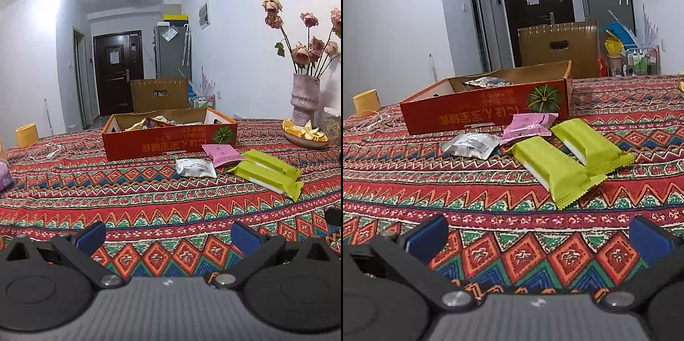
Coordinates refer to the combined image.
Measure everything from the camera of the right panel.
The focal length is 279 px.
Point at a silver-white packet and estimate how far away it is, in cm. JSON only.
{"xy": [472, 145], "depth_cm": 38.4}
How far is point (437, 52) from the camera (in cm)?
277.6
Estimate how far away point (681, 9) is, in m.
1.23
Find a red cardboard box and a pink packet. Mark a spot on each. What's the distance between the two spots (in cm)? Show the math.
Red cardboard box: at (487, 108), depth ≈ 47.6 cm
Pink packet: at (528, 125), depth ≈ 41.0 cm
Difference in the image plane ≈ 8.3 cm
Depth difference = 47.6 - 41.0 = 6.6 cm
Total distance = √(difference in the image plane² + depth difference²) = √(8.3² + 6.6²) = 10.6 cm
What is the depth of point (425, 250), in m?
0.10
